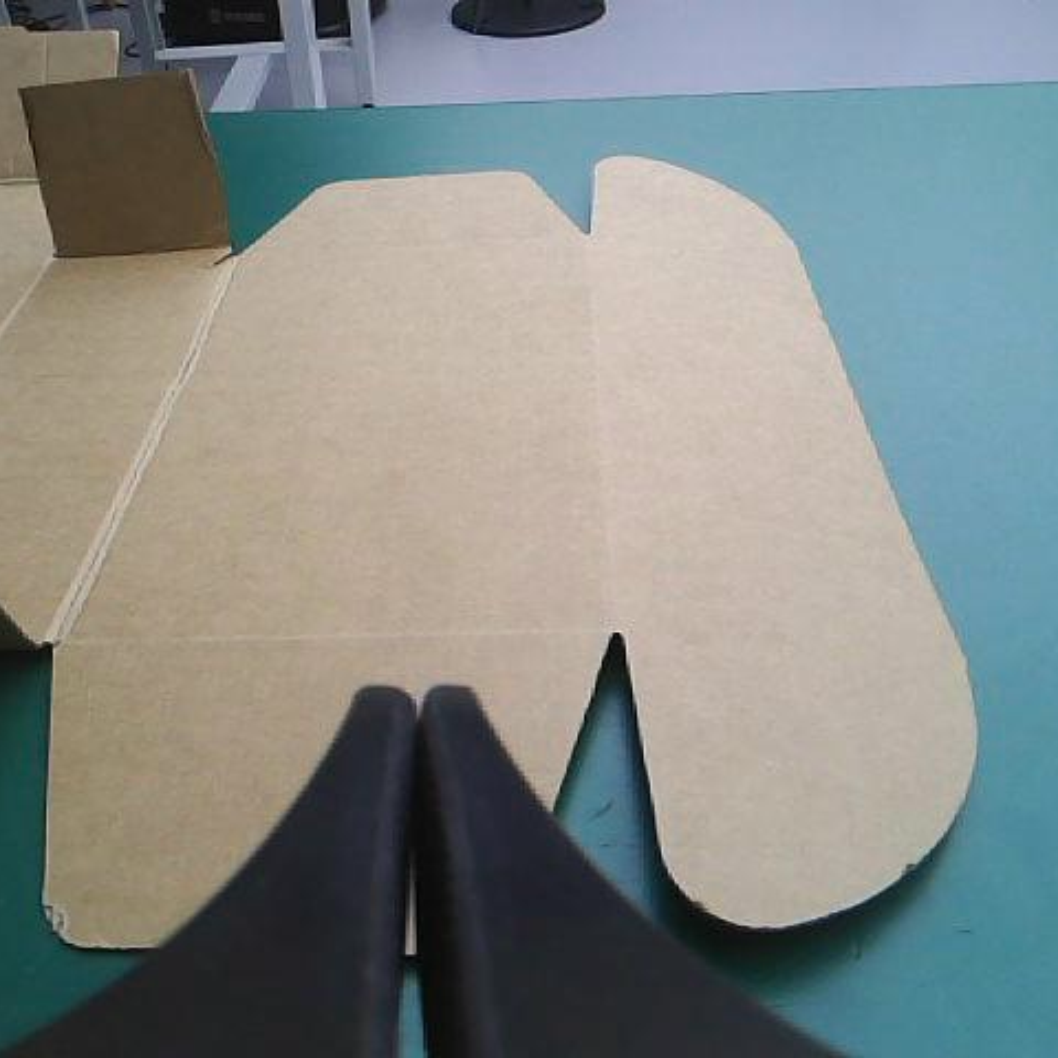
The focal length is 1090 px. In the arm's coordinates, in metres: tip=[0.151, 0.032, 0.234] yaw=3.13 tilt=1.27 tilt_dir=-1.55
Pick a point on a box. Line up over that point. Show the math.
Box: pixel (406, 441)
Going straight down, the gripper lands: below the picture
Gap right in the picture: about -0.016 m
Gap up in the picture: about 0.274 m
Picture right, in the arm's axes = (cos(yaw), sin(yaw)) = (cos(3.13), sin(3.13)) = (-1.000, 0.012)
Picture up, in the arm's axes = (-sin(yaw), cos(yaw)) = (-0.012, -1.000)
Move = gap right * picture right + gap up * picture up = -0.016 * (-1.000, 0.012) + 0.274 * (-0.012, -1.000) = (0.013, -0.274) m
New position = tip + move = (0.151, 0.032) + (0.013, -0.274) = (0.164, -0.242) m
Distance to move = sqrt(0.013^2 + (-0.274)^2) = 0.274 m
Lined up already (within 0.02 m)? 0.274 >= 0.02, so no
